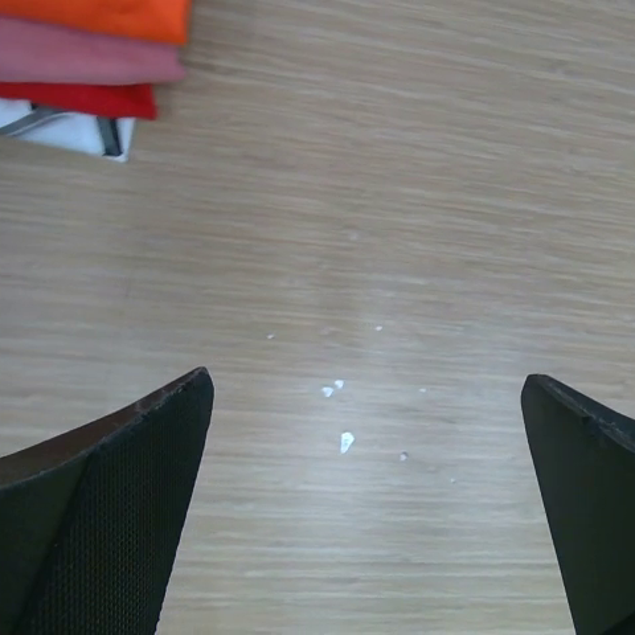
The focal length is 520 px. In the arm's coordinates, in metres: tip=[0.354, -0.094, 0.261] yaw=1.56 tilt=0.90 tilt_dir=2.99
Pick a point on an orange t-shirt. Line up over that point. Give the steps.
Orange t-shirt: pixel (158, 20)
Where the gripper would land: (316, 349)
Error right in the picture ≈ -0.094 m
Error up in the picture ≈ 0.185 m
Picture right, in the arm's axes = (cos(yaw), sin(yaw)) = (cos(1.56), sin(1.56)) = (0.011, 1.000)
Picture up, in the arm's axes = (-sin(yaw), cos(yaw)) = (-1.000, 0.011)
Move = error right × picture right + error up × picture up = -0.094 × (0.011, 1.000) + 0.185 × (-1.000, 0.011) = (-0.186, -0.092) m
Goal = tip + move = (0.354, -0.094) + (-0.186, -0.092) = (0.168, -0.186) m
Length of the move = √((-0.186)² + (-0.092)²) = 0.208 m
Lined up before moving (within 0.02 m)? 0.208 ≥ 0.02, so no
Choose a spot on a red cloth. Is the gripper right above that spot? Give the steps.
Red cloth: pixel (134, 99)
Where the gripper would land: (316, 349)
Error right in the picture ≈ -0.122 m
Error up in the picture ≈ 0.166 m
Picture right, in the arm's axes = (cos(yaw), sin(yaw)) = (cos(1.56), sin(1.56)) = (0.011, 1.000)
Picture up, in the arm's axes = (-sin(yaw), cos(yaw)) = (-1.000, 0.011)
Move = error right × picture right + error up × picture up = -0.122 × (0.011, 1.000) + 0.166 × (-1.000, 0.011) = (-0.167, -0.120) m
Goal = tip + move = (0.354, -0.094) + (-0.167, -0.120) = (0.187, -0.214) m
Length of the move = √((-0.167)² + (-0.120)²) = 0.206 m
Lined up (within 0.02 m)? 0.206 ≥ 0.02, so no
